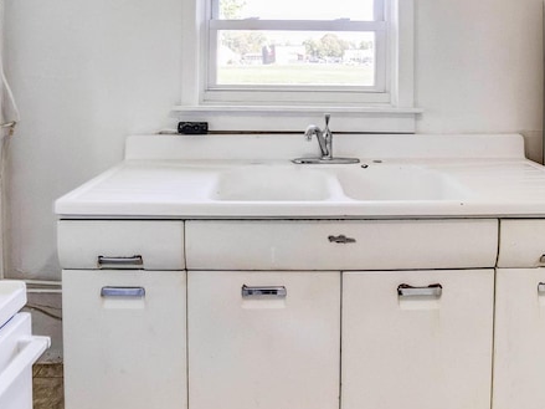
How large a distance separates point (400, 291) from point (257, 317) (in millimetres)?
384

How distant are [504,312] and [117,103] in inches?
60.9

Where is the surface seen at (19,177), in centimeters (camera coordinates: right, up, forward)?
(-95, 10, 251)

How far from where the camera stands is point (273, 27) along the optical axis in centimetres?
259

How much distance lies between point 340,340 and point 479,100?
1206 mm

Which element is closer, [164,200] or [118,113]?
[164,200]

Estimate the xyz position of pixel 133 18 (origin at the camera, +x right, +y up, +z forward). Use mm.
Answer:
(-512, 686, 2471)

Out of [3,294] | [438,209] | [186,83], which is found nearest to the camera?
[3,294]

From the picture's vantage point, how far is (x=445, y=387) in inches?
70.9

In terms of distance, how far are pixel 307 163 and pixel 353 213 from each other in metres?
0.71

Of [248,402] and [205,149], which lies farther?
[205,149]

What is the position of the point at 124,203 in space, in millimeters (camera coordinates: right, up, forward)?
(-378, 3, 1709)

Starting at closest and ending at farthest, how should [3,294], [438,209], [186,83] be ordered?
[3,294] < [438,209] < [186,83]

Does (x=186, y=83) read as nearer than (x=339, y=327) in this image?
No

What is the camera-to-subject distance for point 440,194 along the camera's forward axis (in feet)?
7.28

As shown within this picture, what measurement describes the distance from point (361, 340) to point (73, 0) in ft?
5.32

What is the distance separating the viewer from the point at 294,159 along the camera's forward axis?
2.45 metres

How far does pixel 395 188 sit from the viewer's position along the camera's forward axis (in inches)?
92.8

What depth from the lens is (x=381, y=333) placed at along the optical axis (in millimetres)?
1779

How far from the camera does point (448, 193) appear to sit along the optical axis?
2126mm

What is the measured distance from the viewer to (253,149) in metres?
2.48

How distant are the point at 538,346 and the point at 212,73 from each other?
153cm

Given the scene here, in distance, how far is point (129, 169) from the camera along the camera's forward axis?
2281 mm
